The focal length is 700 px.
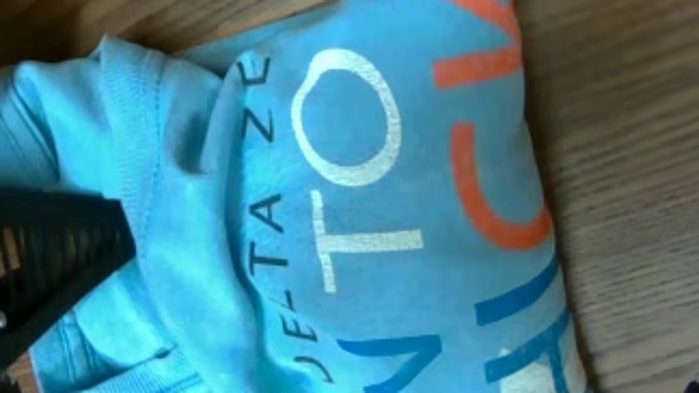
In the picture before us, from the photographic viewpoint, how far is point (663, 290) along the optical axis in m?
0.253

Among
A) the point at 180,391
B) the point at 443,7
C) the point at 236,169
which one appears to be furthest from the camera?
the point at 180,391

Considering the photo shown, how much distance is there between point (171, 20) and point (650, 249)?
19.1 cm

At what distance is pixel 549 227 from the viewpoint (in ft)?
0.773

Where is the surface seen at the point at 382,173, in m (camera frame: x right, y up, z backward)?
(0.010, 0.007, -0.216)

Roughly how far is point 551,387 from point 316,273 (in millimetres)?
88

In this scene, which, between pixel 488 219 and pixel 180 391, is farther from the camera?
pixel 180 391

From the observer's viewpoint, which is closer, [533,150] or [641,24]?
[641,24]

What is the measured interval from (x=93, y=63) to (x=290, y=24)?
7.2cm

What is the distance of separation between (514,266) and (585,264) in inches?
1.81

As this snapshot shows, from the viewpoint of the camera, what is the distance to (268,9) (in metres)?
0.245

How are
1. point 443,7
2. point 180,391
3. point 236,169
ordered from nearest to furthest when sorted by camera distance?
point 443,7
point 236,169
point 180,391

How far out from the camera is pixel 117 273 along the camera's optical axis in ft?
0.846

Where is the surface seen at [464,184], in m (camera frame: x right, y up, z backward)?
(0.035, 0.004, -0.215)

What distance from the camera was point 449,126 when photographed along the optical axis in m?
0.212

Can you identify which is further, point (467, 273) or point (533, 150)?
point (533, 150)

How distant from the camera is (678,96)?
0.226 m

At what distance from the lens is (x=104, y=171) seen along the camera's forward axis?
24.9 cm

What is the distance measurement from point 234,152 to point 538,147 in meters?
0.105

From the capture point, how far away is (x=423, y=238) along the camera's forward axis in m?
0.218

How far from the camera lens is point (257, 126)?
0.756 ft

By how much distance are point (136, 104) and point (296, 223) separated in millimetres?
70

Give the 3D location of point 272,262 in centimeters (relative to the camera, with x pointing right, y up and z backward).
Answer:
(-2.5, -2.1, -23.4)
